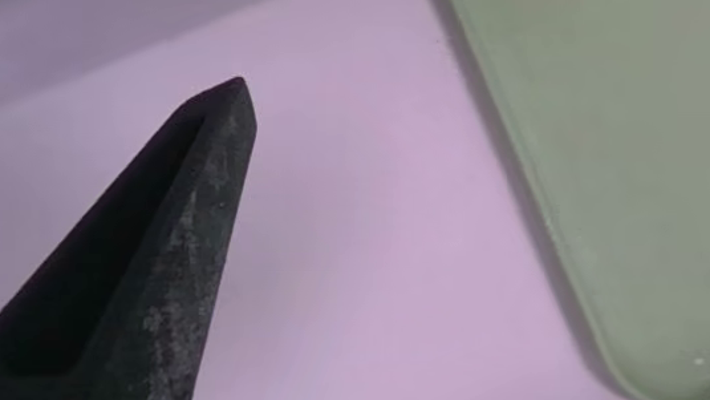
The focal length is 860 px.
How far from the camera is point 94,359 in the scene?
81 millimetres

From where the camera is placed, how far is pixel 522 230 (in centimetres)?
34.5

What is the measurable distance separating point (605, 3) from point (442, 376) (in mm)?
168

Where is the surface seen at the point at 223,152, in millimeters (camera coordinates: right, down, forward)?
(-16, -6, 115)

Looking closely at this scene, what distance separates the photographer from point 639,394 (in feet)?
1.049

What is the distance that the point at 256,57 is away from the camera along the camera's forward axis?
14.79 inches

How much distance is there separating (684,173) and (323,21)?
16.5 cm

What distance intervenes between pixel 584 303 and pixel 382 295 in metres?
0.081

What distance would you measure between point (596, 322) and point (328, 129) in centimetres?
13.5

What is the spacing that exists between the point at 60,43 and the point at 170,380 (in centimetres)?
32.6

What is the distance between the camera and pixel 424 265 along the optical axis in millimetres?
350

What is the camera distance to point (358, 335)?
352 mm

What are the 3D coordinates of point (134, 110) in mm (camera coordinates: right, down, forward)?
(-91, -38, 382)

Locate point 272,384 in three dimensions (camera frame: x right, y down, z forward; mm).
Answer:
(-30, 73, 356)

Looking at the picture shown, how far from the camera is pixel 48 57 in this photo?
39.3 centimetres

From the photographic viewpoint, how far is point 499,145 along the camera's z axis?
35.1 centimetres

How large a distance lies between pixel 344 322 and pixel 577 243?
0.324ft

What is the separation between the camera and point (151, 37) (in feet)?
1.264
